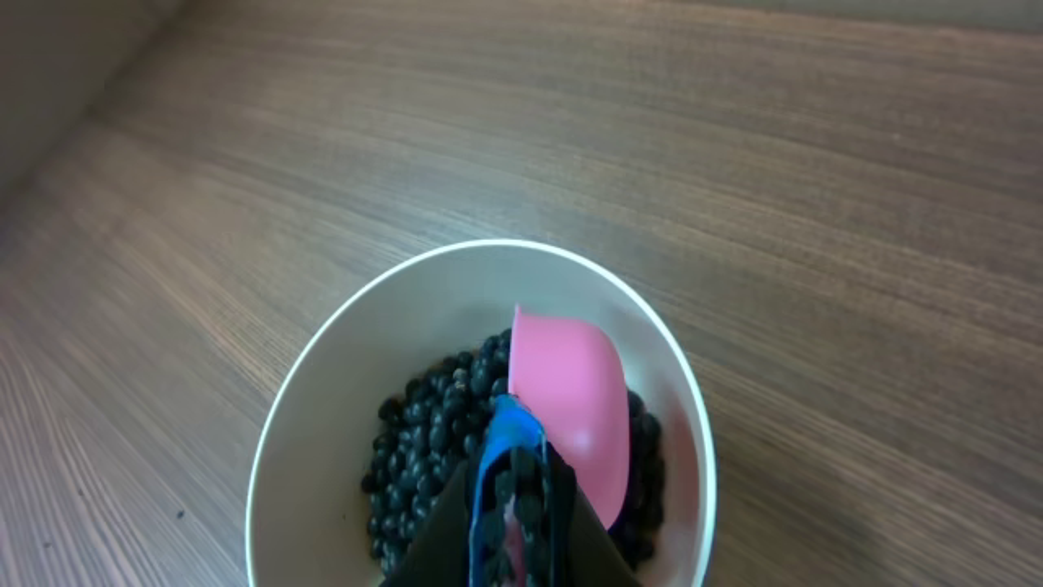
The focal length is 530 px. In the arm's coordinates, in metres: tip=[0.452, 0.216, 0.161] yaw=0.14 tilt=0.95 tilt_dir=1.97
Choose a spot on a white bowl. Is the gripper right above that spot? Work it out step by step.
White bowl: pixel (435, 304)
Spot straight below the gripper: (640, 534)
Error right in the picture ≈ -0.070 m
Error up in the picture ≈ 0.090 m
Picture right, in the arm's axes = (cos(yaw), sin(yaw)) = (cos(0.14), sin(0.14)) = (0.990, 0.140)
Picture up, in the arm's axes = (-sin(yaw), cos(yaw)) = (-0.140, 0.990)
Move = error right * picture right + error up * picture up = -0.070 * (0.990, 0.140) + 0.090 * (-0.140, 0.990) = (-0.082, 0.079) m
Target = tip + move = (0.452, 0.216) + (-0.082, 0.079) = (0.370, 0.295) m
Distance to move = sqrt((-0.082)^2 + 0.079^2) = 0.114 m
Lined up (within 0.02 m)? 0.114 >= 0.02, so no
